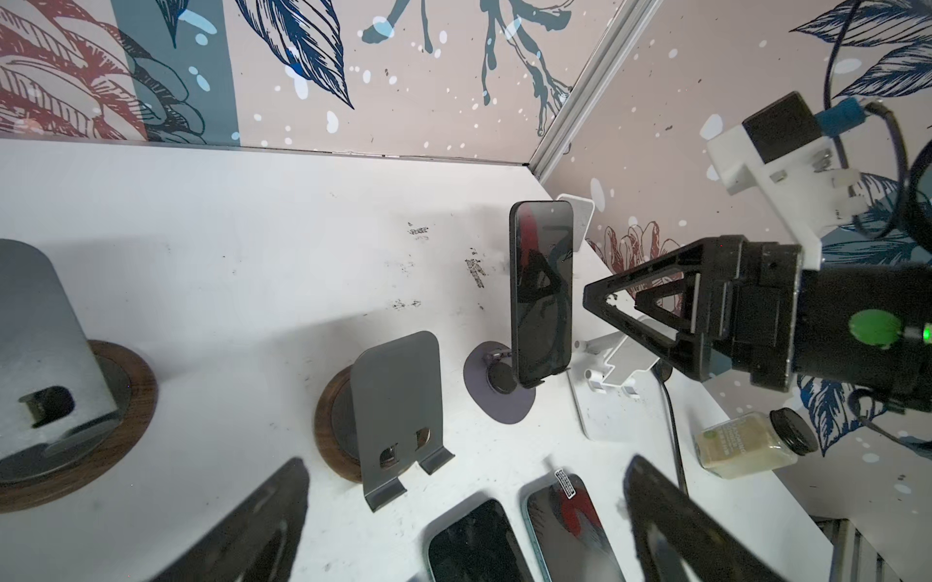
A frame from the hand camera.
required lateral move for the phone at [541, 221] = Right.
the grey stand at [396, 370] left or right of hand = Left.
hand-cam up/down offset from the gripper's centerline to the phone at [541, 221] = 1.0 cm up.
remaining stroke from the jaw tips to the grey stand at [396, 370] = 11.2 cm.
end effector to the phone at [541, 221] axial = 20.1 cm.
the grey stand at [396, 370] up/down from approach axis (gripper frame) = 6.0 cm down.
